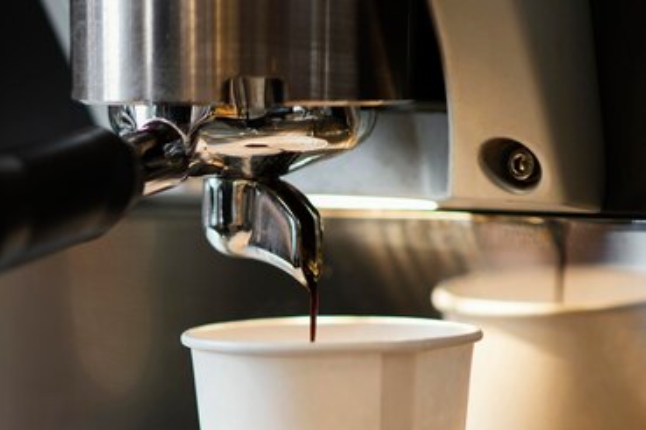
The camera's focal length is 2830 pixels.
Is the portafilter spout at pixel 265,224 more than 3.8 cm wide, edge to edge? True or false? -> False
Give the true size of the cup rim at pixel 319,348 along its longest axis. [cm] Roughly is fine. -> It's about 8 cm long.
